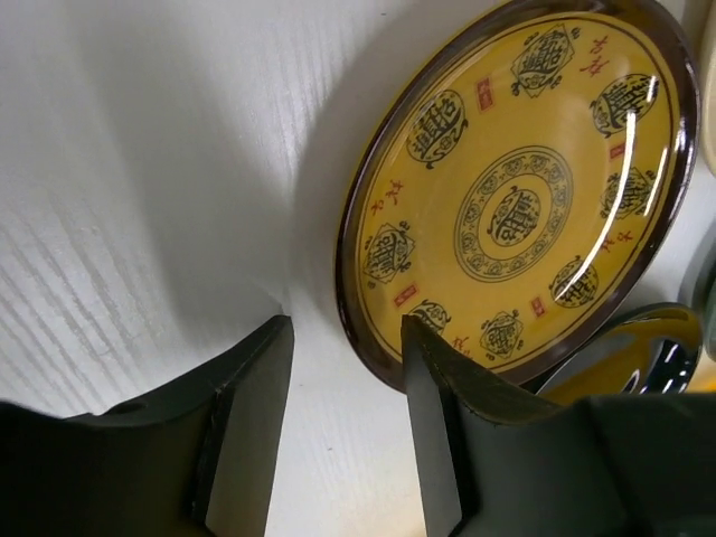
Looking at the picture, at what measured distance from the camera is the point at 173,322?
0.134m

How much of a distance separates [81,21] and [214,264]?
65mm

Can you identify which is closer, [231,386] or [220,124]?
[231,386]

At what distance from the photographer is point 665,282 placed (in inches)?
9.33

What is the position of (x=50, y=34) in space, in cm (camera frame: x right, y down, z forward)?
(-6.5, -5.1, 9.1)

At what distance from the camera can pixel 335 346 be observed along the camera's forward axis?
16.4cm

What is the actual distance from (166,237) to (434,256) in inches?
3.52

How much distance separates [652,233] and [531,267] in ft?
0.180

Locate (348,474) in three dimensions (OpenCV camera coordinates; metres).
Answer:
(-0.006, 0.095, 0.207)

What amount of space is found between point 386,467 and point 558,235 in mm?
136

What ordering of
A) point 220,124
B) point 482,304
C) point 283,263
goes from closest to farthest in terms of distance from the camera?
1. point 220,124
2. point 283,263
3. point 482,304

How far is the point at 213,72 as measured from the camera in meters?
0.106

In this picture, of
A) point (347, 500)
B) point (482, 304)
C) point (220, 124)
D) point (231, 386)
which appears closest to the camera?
point (231, 386)

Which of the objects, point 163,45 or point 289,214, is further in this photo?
point 289,214

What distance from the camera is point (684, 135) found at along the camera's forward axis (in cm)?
16.3

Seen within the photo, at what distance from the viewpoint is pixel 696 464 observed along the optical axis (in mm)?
30

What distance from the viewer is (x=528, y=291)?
18.9 centimetres

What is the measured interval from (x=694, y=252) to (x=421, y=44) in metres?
0.205

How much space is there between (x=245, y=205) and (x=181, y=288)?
0.104 ft

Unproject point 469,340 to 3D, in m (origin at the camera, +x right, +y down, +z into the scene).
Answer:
(0.046, 0.028, 0.187)

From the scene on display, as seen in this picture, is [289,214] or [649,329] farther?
[649,329]

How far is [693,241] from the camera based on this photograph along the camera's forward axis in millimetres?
229

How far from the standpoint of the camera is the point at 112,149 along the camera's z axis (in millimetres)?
106
